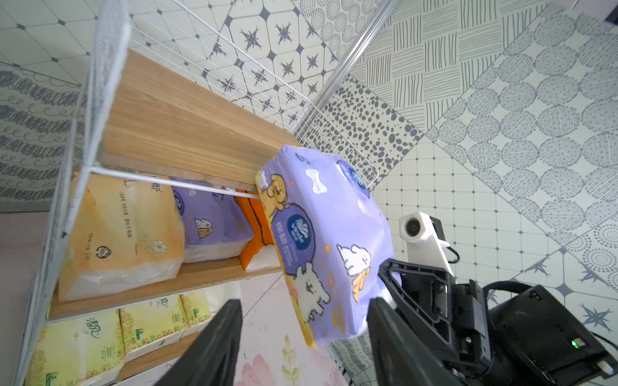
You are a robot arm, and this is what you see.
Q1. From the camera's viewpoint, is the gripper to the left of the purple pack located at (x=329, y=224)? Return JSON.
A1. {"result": true}

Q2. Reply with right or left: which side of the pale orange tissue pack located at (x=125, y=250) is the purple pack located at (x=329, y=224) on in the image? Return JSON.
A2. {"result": "right"}

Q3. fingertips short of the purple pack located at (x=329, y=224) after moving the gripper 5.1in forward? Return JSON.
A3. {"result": false}

